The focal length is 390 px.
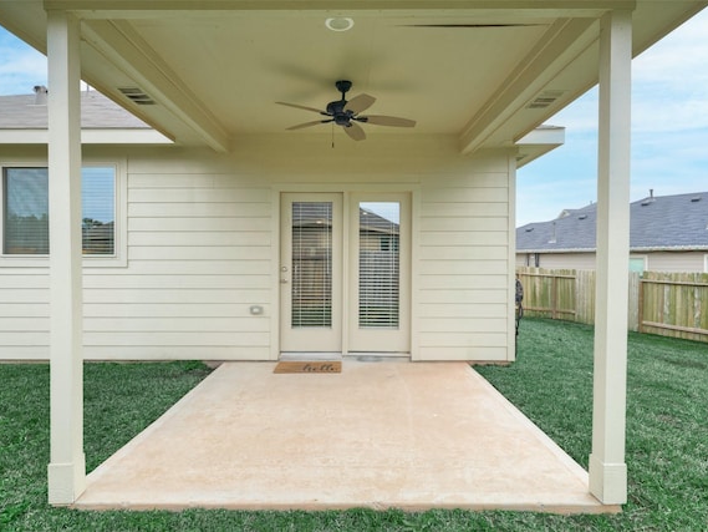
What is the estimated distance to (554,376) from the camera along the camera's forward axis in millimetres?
4033

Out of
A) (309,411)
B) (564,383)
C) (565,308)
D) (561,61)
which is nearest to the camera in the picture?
(561,61)

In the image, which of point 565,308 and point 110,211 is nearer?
point 110,211

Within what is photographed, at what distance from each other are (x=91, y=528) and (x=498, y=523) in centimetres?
178

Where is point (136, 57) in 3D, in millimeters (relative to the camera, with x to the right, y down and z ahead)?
(-1427, -1360, 2542)

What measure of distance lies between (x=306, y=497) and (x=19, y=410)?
2575 millimetres

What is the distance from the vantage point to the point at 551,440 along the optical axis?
2590 millimetres

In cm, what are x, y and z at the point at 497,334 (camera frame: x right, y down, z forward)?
(165, 79, 458)

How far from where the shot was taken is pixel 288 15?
2059 millimetres

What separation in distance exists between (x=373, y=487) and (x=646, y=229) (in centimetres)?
1498

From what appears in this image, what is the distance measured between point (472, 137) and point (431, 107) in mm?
642

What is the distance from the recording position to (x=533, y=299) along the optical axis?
866cm

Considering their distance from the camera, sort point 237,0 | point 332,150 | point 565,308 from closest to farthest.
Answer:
point 237,0
point 332,150
point 565,308

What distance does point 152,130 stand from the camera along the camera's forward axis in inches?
169

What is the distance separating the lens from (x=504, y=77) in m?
3.10

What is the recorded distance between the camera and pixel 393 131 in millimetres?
4391

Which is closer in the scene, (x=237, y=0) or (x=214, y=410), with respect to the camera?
(x=237, y=0)

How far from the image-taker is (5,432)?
2.57 meters

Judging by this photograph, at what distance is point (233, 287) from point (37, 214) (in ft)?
7.95

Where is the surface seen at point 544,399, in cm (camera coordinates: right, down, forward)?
(161, 113, 338)

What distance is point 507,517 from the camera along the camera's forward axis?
70.9 inches

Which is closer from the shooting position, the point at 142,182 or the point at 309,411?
the point at 309,411

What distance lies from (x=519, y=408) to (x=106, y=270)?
14.9 ft
